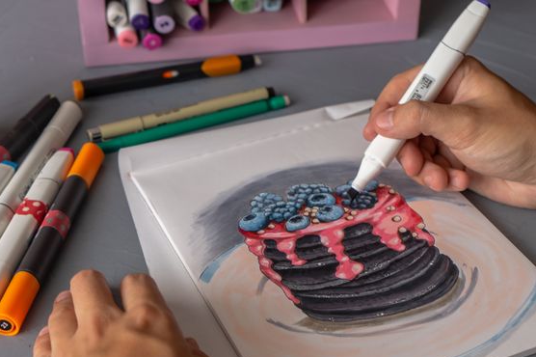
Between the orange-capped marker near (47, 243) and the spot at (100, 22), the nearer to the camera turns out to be the orange-capped marker near (47, 243).
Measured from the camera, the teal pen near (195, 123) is 83.2 centimeters away.
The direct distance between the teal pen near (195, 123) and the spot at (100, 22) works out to 11.6 centimeters.
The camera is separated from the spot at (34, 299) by 70.8 centimeters.
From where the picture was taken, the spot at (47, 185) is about 76.5 centimeters away.
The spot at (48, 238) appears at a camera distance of 72.9 centimeters.
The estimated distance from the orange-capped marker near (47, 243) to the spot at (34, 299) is 3.9 centimeters.
